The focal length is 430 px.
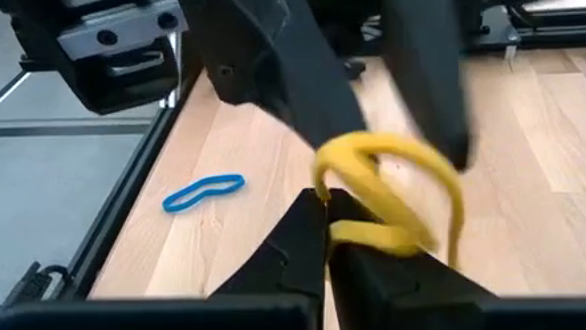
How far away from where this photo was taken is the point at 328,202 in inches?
3.80

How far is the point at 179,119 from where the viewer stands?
516 millimetres

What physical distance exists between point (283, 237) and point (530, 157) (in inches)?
15.67

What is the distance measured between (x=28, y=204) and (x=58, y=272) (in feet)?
5.118

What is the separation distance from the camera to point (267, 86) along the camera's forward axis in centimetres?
13.5

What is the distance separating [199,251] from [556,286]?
0.271m

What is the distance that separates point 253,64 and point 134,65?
4.9 cm

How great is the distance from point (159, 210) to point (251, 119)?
15.2cm

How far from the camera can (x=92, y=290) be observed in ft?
1.152

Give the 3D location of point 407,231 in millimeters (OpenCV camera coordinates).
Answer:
(21, 12, 81)

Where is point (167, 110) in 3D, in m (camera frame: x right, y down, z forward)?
(-0.156, -0.068, 0.531)

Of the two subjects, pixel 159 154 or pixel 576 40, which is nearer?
pixel 159 154

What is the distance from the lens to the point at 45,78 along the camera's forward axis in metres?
2.440

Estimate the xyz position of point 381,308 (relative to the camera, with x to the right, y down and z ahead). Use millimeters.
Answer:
(13, 20, 64)

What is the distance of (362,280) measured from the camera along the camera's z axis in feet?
0.236

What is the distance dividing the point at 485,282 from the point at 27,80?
2782 mm

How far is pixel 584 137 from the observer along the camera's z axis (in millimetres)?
417

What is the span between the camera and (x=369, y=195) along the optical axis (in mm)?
91

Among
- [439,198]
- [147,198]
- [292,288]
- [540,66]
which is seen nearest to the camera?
[292,288]

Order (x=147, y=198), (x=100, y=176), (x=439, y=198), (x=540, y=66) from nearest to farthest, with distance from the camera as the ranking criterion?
(x=439, y=198)
(x=147, y=198)
(x=540, y=66)
(x=100, y=176)

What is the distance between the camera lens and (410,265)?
68mm

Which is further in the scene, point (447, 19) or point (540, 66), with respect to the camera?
point (540, 66)

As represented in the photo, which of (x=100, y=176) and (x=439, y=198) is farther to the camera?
(x=100, y=176)
